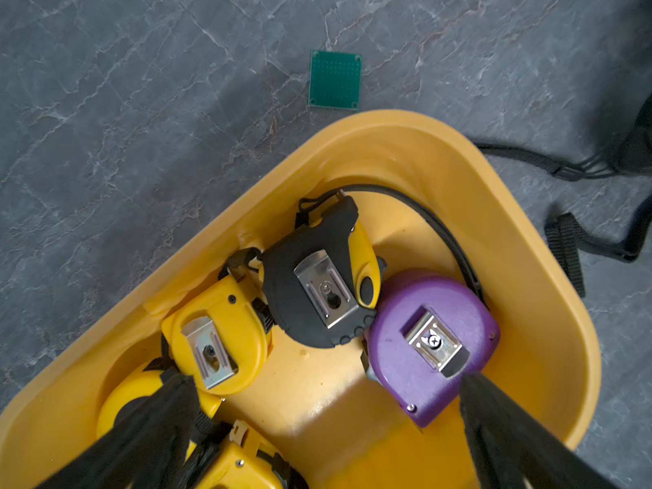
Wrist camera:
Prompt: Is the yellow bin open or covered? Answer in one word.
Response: Open

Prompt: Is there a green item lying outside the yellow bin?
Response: Yes, there is.

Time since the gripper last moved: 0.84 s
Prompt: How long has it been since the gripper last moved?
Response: 0.84 s

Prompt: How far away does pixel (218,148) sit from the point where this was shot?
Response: approximately 16.1 centimetres

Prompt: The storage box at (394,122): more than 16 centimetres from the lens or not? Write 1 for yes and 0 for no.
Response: 0

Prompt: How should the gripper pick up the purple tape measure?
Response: Grip it firmly by the sides of its case, keeping clear of the metal clip.

